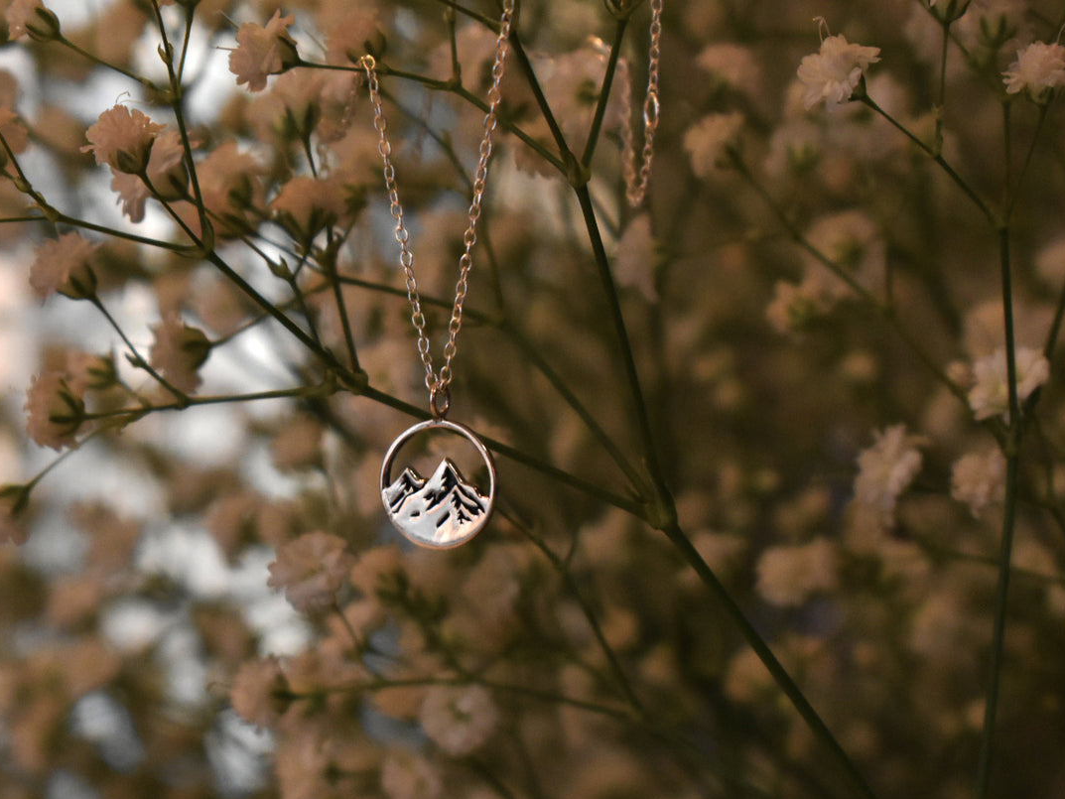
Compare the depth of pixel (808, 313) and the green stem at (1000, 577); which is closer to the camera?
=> The green stem at (1000, 577)
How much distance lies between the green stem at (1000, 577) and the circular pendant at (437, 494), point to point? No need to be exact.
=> Approx. 0.06m
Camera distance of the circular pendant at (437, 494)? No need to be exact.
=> Approx. 0.16m
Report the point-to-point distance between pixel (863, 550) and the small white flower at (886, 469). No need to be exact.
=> Approx. 0.03m
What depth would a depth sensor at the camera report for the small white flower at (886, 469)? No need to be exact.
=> Approx. 0.17m
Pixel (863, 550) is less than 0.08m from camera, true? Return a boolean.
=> False
